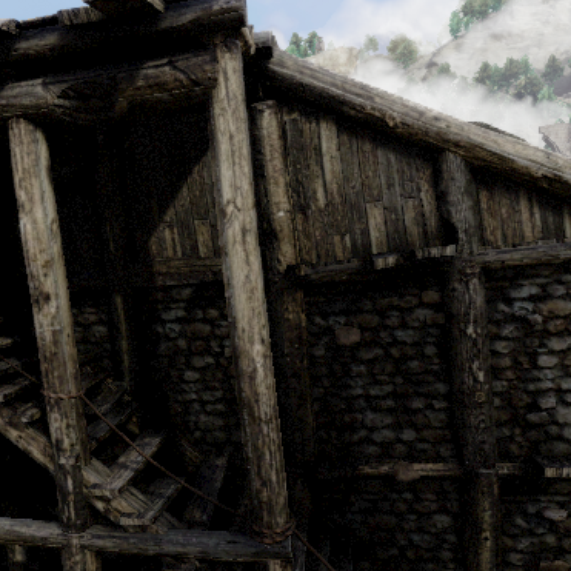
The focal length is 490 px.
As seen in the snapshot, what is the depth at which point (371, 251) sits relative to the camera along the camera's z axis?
23.4 feet

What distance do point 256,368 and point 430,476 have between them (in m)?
3.59

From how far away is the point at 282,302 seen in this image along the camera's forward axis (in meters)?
7.13

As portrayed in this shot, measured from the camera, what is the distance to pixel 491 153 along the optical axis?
6.81 metres

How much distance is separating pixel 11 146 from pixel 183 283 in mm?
2991

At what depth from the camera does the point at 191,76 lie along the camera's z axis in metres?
4.91

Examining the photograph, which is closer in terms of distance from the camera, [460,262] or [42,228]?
[42,228]

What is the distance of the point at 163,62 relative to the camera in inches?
194

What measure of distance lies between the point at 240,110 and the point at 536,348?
4.92 metres

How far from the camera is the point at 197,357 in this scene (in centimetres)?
737

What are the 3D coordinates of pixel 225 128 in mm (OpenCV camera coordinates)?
(-619, -1537, 4950)

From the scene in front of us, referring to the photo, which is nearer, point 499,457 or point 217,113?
point 217,113

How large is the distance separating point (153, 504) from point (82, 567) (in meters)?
1.09

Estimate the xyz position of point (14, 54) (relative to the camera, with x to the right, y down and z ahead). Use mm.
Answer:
(-2776, -2353, 4878)

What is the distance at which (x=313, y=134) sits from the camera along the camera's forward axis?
7.10 meters

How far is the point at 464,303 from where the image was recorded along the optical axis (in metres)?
6.90

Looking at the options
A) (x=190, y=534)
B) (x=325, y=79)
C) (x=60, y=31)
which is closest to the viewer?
(x=60, y=31)

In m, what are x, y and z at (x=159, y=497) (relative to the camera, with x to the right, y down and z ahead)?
(-1.55, 2.61, 5.71)

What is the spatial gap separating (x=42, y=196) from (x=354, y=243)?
413cm

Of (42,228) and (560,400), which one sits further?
(560,400)

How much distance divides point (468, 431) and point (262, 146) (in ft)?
15.8

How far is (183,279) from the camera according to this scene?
7.28 metres

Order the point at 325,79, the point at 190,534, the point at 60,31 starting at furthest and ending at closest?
the point at 325,79, the point at 190,534, the point at 60,31
